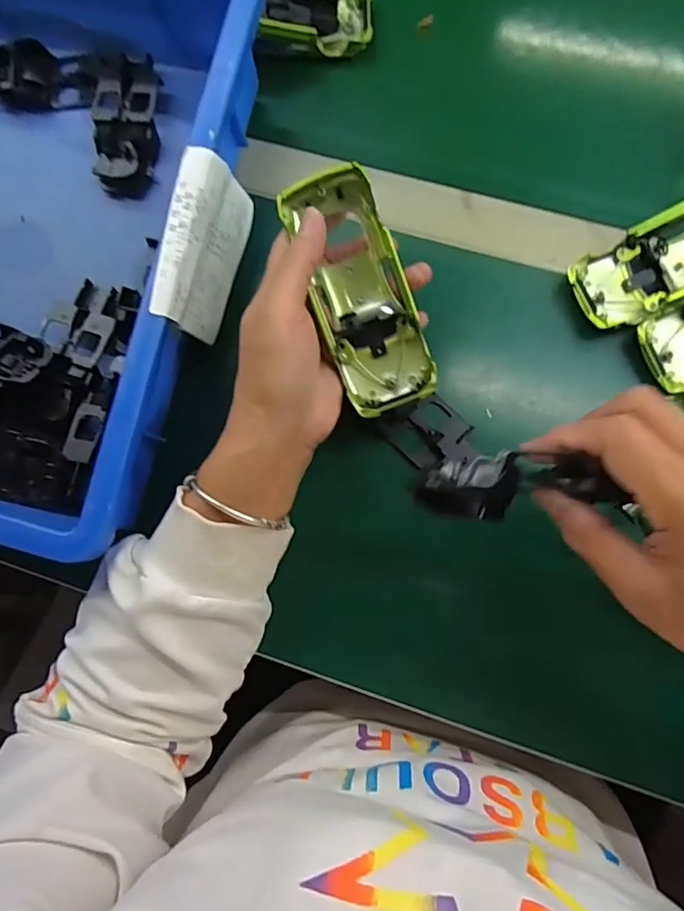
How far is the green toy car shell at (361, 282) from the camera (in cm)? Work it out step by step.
Opposite edges: (315, 174), (398, 408)
Real size ≈ 14.4 cm
Apparent size = √((398 - 315)² + (408 - 174)²) = 248 px
Focal length ≈ 540 px
Distance = focal length × real size / apparent size = 540 × 14.4 / 248 = 31.4 cm
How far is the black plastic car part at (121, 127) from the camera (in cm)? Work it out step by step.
Opposite edges: (125, 56), (125, 199)
Real size ≈ 10.2 cm
Apparent size = 199 - 56 = 143 px
Distance = focal length × real size / apparent size = 540 × 10.2 / 143 = 38.5 cm
